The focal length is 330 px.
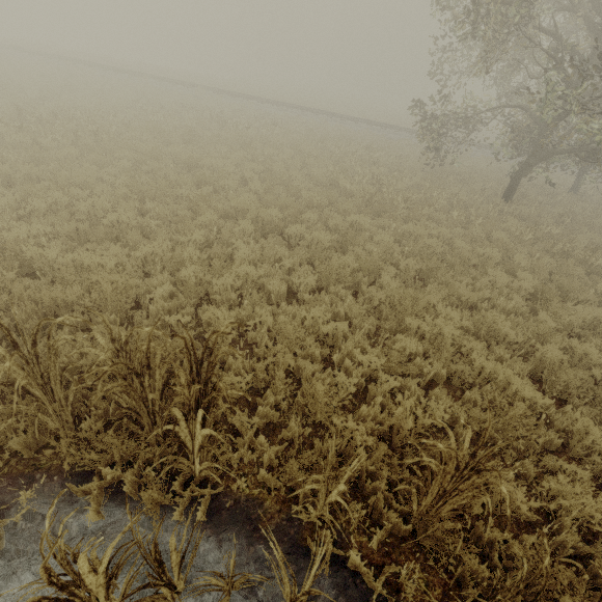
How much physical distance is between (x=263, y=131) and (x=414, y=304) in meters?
15.7

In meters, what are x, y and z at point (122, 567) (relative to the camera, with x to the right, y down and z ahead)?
(-1.56, 2.34, 2.90)

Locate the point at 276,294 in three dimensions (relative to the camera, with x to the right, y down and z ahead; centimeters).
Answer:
(-47, -13, 651)

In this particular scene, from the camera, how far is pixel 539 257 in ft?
32.9

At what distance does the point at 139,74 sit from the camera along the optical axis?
27873mm

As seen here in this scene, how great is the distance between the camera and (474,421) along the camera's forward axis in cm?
458

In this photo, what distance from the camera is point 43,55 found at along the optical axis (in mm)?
28588

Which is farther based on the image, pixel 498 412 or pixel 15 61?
pixel 15 61

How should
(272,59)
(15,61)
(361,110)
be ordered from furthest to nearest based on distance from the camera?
(272,59)
(361,110)
(15,61)

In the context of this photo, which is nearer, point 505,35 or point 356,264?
point 356,264

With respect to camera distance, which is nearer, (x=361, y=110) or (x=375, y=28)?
(x=361, y=110)

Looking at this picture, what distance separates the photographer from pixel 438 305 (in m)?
6.35

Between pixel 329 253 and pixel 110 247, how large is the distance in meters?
4.67

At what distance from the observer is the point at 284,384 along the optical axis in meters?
5.01

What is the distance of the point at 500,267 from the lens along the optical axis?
28.1ft

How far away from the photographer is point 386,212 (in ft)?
36.3

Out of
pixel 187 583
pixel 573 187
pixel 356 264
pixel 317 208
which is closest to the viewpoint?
pixel 187 583

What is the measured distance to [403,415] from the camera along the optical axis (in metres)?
4.06

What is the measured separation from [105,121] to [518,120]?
18359mm
